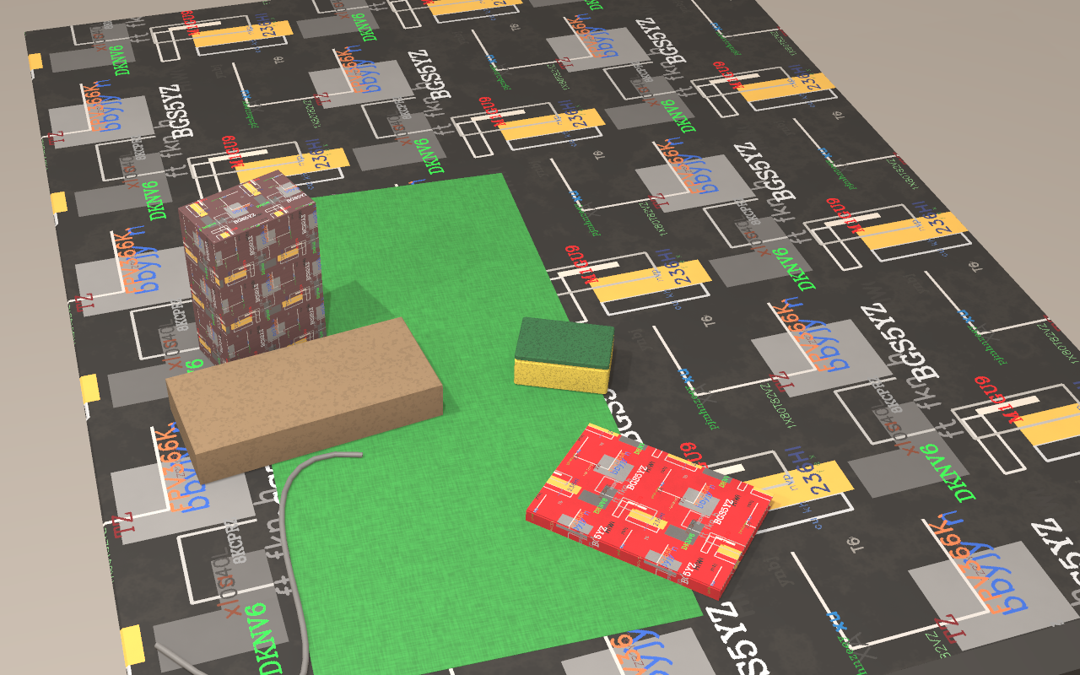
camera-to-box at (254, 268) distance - 127 cm
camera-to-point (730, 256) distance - 150 cm
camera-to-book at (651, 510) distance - 122 cm
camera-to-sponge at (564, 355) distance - 132 cm
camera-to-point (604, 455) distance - 126 cm
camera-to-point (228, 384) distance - 128 cm
